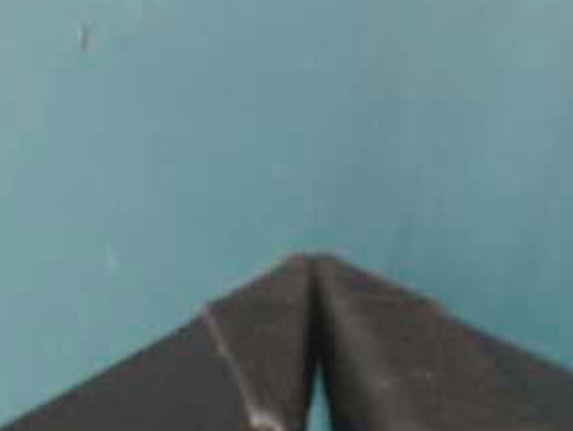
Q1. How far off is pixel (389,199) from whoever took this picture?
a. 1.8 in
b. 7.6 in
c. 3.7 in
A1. b.

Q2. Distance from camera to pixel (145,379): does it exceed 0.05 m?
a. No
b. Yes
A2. b.

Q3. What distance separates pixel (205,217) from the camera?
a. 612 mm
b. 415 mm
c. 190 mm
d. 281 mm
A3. c.

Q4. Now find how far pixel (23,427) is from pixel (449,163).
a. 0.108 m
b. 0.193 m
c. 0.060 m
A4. a.

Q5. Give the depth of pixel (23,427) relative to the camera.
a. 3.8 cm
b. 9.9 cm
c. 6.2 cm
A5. b.

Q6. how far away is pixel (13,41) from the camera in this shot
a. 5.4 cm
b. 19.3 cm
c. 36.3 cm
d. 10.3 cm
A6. b.

